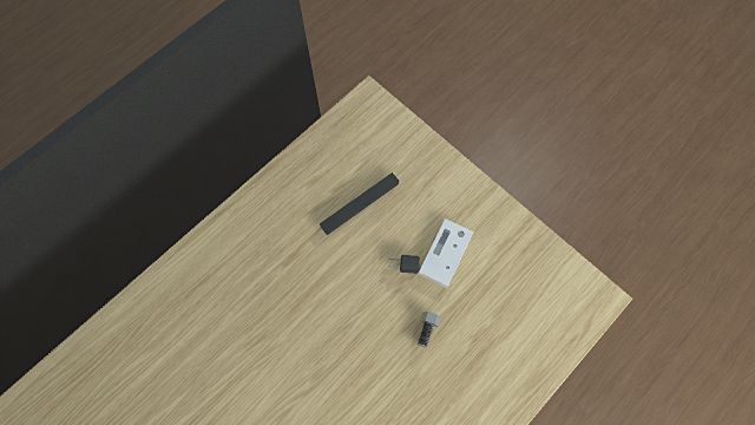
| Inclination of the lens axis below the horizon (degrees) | 70 |
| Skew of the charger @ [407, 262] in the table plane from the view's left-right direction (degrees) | 5 |
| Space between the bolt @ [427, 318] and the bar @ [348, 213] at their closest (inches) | 7.5 |
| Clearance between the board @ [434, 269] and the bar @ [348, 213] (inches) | 3.8 |
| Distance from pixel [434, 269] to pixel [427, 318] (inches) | 3.1 |
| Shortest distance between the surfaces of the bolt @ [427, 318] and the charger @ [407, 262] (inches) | 2.4 |
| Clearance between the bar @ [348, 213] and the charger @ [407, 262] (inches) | 3.6 |
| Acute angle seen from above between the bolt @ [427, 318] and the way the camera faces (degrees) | 20 |
